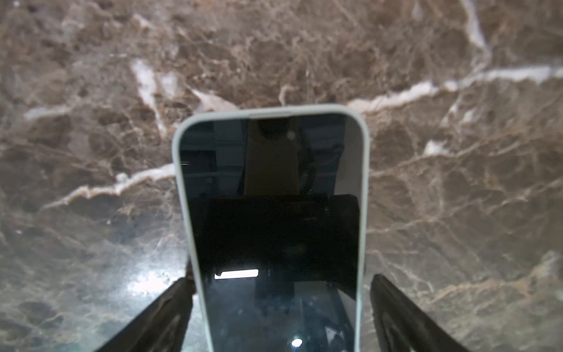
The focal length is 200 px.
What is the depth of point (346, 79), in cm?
8.1
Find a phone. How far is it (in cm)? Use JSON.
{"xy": [272, 167], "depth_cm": 8.7}
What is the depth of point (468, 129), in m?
0.088
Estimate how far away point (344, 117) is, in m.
0.084
